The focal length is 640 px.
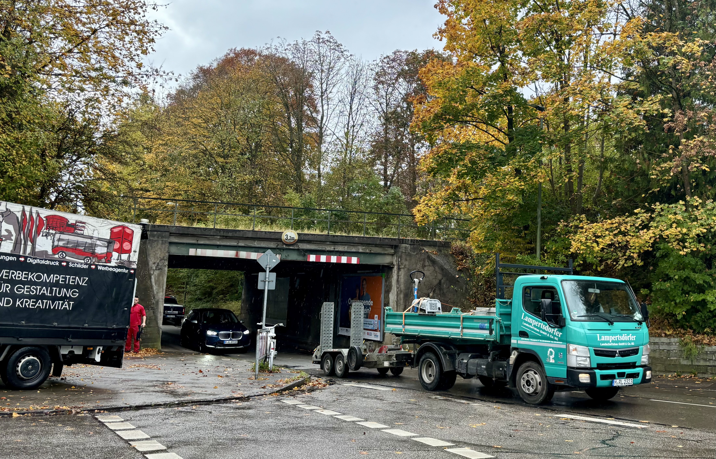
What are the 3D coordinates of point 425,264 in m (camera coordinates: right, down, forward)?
(2.90, 1.49, 27.39)

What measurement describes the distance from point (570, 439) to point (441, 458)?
2139 mm

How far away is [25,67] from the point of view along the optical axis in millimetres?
17688

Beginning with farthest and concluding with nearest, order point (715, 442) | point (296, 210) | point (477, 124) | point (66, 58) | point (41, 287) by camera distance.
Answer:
point (296, 210), point (477, 124), point (66, 58), point (41, 287), point (715, 442)

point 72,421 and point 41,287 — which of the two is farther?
point 41,287

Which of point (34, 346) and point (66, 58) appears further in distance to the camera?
point (66, 58)

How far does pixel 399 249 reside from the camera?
2720 cm

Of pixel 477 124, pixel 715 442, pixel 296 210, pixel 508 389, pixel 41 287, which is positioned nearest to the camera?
pixel 715 442

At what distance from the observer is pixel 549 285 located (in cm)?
1166

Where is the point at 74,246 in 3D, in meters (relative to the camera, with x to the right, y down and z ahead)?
(-5.26, 0.32, 11.80)

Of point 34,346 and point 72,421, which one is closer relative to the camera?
point 72,421

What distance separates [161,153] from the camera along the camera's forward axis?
35438mm

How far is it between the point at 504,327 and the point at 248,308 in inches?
1103

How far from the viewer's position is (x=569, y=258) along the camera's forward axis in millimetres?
14969

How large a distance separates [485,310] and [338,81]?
1097 inches

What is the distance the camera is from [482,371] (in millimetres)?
12766

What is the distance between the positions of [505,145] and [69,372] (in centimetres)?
1449

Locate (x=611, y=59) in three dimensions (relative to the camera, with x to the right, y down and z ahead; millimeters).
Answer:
(7769, -5227, 19484)

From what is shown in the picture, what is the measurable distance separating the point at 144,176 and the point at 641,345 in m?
29.9

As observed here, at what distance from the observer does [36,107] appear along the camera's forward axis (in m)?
17.9

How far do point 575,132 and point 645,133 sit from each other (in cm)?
270

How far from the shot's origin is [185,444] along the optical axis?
718 cm

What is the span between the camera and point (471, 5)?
21.8 meters
